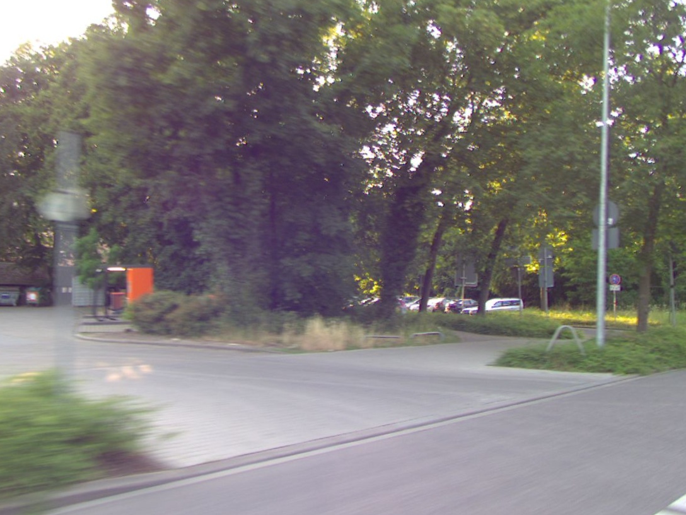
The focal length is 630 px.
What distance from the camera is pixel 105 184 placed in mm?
32585

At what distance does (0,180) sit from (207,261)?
22.8 metres

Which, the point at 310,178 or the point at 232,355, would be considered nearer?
the point at 232,355

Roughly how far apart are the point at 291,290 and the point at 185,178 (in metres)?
5.04

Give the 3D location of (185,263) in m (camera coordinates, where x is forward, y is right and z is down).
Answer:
(28.65, -7.40, 0.26)

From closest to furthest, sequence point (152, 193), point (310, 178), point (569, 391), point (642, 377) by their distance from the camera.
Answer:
point (569, 391)
point (642, 377)
point (310, 178)
point (152, 193)

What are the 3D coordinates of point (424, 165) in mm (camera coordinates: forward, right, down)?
(23535, 2795, -3182)

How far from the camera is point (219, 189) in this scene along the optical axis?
17366 mm

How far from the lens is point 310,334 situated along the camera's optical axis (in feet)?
56.0

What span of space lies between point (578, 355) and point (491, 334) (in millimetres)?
8980

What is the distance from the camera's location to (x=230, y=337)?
1662 centimetres

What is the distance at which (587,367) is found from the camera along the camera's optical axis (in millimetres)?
13684

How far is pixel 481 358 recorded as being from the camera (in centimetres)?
1495

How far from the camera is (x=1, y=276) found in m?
45.8

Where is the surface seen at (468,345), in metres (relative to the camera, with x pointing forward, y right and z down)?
(18.05, 3.39, 2.37)

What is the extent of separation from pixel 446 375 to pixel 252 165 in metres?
8.77

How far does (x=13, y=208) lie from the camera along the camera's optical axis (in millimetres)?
39913

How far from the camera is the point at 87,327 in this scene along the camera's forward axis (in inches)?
788

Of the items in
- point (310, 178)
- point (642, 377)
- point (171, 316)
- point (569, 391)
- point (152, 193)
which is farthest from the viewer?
point (152, 193)

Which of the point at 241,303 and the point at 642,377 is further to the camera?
the point at 241,303

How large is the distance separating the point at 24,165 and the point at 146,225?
20770mm

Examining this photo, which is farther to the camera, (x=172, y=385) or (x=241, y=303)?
(x=241, y=303)

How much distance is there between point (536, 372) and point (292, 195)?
34.8 ft
